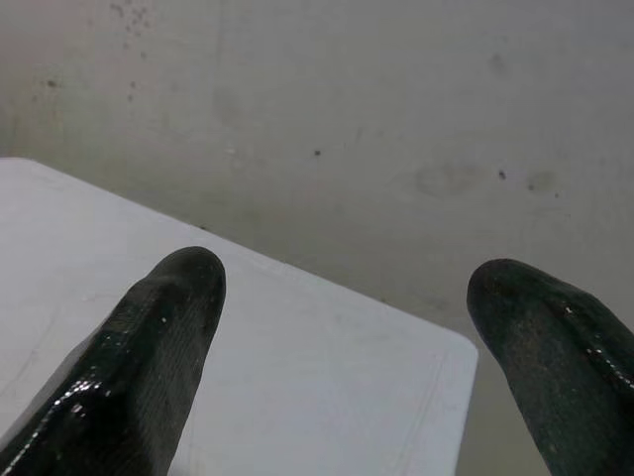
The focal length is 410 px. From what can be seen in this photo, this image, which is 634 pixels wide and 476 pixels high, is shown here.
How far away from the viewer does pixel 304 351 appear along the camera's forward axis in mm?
352

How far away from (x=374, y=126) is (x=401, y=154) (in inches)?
2.04

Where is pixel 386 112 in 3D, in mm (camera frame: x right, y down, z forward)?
(83, -159, 525)

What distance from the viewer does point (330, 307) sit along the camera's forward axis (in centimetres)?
42.3

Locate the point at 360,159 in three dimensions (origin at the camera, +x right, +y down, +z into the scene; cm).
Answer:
(5.1, -10.4, 55.7)

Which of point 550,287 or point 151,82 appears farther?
point 151,82

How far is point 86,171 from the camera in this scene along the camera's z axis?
84.7 centimetres

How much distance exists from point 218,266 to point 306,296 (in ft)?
1.126

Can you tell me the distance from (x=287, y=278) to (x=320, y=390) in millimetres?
175

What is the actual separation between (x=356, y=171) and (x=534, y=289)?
1.623ft

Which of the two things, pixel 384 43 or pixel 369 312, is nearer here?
pixel 369 312

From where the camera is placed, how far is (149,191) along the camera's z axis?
811mm

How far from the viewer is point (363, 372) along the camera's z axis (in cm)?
33.9

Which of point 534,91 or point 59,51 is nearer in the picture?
point 534,91

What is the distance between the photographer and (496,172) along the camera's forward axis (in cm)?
48.6

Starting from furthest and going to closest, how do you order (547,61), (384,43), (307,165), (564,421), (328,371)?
(307,165)
(384,43)
(547,61)
(328,371)
(564,421)

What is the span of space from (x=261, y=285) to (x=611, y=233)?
1.310ft

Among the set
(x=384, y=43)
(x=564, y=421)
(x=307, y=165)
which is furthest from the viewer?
(x=307, y=165)

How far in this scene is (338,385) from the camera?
31.9cm

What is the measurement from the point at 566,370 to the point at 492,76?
470 millimetres

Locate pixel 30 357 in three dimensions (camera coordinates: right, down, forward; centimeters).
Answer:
(-21.8, 9.2, 29.5)

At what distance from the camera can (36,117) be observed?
0.858 meters

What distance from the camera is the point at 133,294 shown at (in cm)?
7.3
